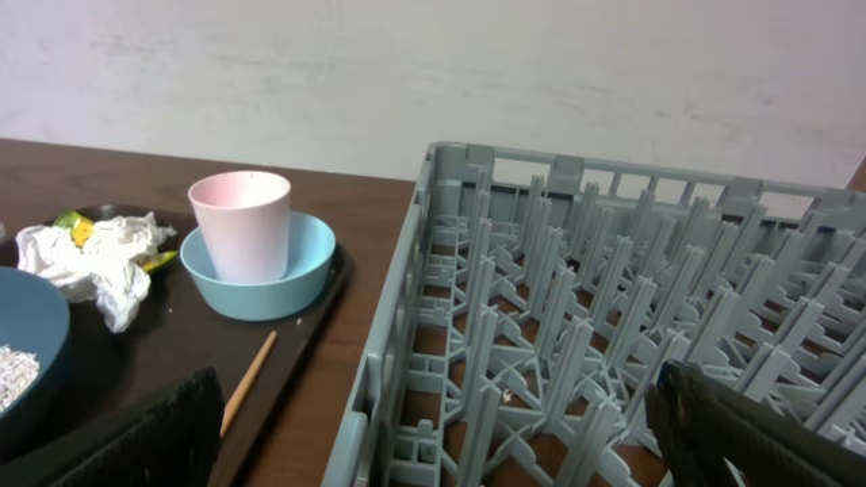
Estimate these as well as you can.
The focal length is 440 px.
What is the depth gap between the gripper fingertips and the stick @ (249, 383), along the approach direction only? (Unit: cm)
14.9 centimetres
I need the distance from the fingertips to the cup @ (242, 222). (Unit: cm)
26.4 centimetres
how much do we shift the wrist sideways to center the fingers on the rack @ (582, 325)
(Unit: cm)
right by 8.3 centimetres
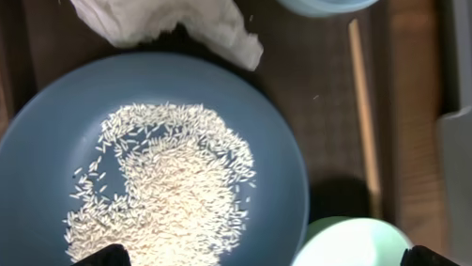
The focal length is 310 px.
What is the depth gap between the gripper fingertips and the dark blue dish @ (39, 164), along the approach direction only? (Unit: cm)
10.7 centimetres
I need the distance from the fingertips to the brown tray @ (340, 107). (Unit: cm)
20.6 centimetres
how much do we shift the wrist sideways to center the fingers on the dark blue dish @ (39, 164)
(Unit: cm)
left by 15.0 centimetres
